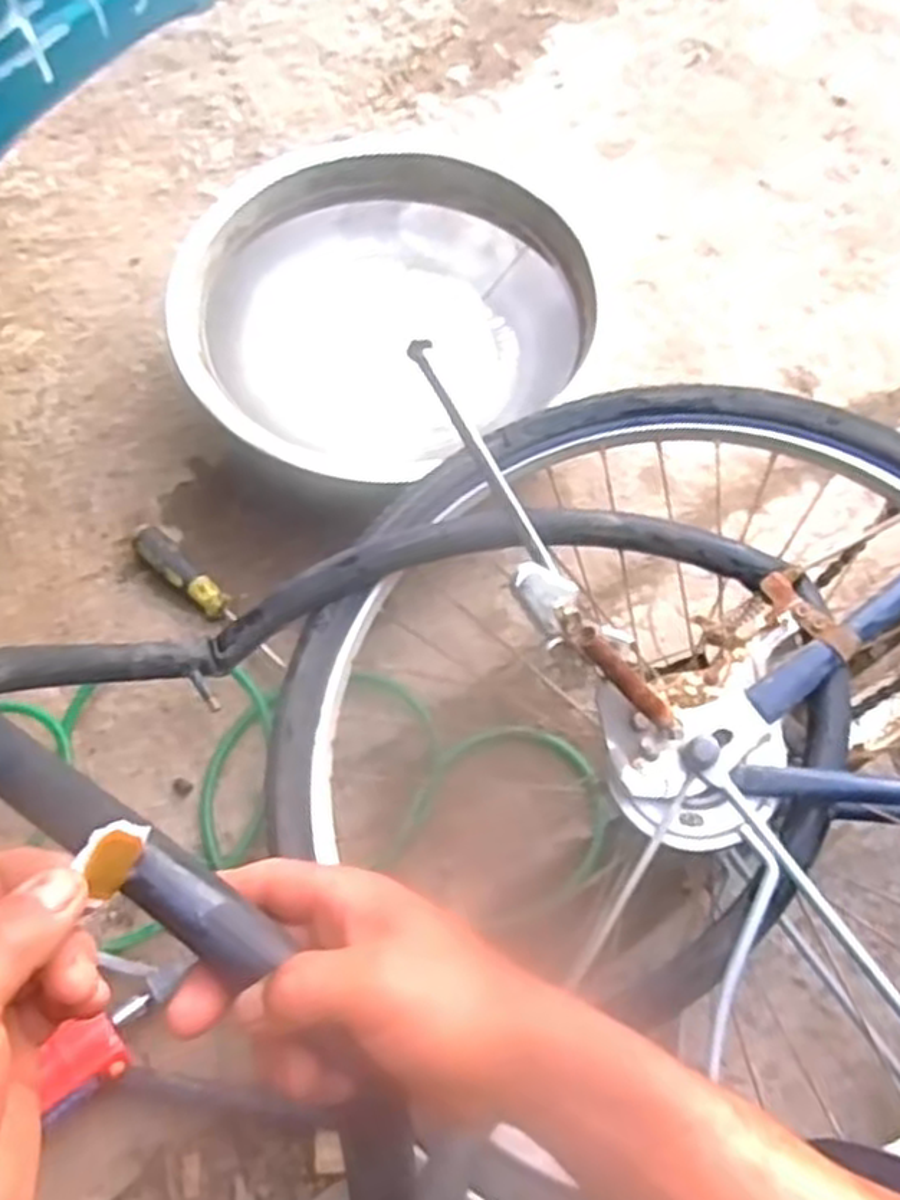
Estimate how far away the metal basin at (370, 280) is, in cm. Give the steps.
Opposite edges: (165, 318), (596, 318)
True size ≈ 39.7 cm
Apparent size = 596 - 165 = 431 px
Focal length ≈ 950 px
Depth = focal length × true size / apparent size = 950 × 39.7 / 431 = 87.5 cm
